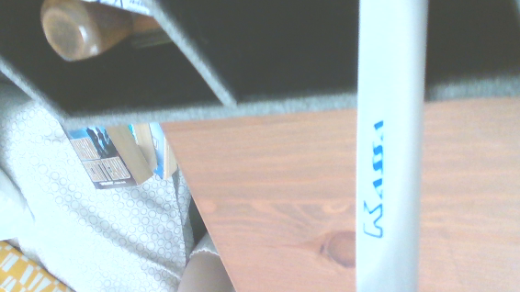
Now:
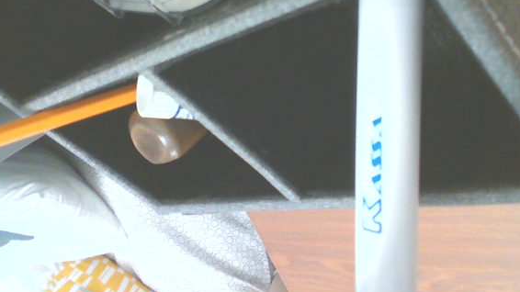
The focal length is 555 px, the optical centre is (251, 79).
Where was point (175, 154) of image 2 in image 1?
[94, 50]
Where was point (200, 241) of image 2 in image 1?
[114, 221]
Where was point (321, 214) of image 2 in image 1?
[254, 148]
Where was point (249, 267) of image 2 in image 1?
[164, 250]
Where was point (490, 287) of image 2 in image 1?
[428, 219]
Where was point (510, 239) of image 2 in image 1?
[454, 161]
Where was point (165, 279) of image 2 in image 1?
[74, 264]
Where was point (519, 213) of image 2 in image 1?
[466, 131]
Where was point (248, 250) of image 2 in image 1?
[164, 232]
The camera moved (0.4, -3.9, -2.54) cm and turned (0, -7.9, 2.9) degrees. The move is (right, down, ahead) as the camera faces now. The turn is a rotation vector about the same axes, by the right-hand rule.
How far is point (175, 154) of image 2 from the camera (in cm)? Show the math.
Same point in image 1: (94, 50)
Lens distortion: small
Corrected for the turn = (94, 50) rotated by (0, 7.9, -2.9) degrees = (173, 57)
Parallax in y = 57 - 154 = -97 px
Pixels from centre = 57 - 79 = -22 px
Depth = (focal length * move down - pixels from centre * move ahead) / parallax = (555 * (-3.9) - (-22) * (-2.54)) / (-97) = (-2164.5 - 55.88) / (-97) = -2220.38 / (-97) = 22.9 cm
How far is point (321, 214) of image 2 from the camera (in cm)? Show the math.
Same point in image 1: (254, 148)
Lens distortion: small
Corrected for the turn = (254, 148) rotated by (0, 7.9, -2.9) degrees = (335, 147)
Parallax in y = 147 - 214 = -67 px
Pixels from centre = 147 - 79 = 68 px
Depth = (focal length * move down - pixels from centre * move ahead) / parallax = (555 * (-3.9) - 68 * (-2.54)) / (-67) = (-2164.5 - (-172.72)) / (-67) = -1991.78 / (-67) = 29.7 cm
